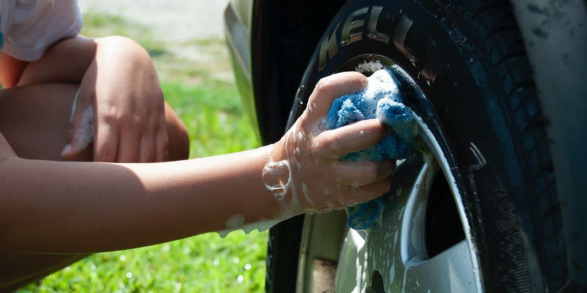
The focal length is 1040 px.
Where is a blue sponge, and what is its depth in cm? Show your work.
Pixel: (386, 149)
Opposite edges: (367, 227), (381, 69)
Size in the image = √((381 − 367)² + (227 − 69)²) = 159 px
Real size ≈ 17.0 cm
Distance = focal length × real size ÷ size in the image = 1040 × 17.0 ÷ 159 = 111.2 cm
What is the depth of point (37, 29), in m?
1.521
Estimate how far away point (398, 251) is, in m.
1.152
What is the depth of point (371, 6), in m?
1.158
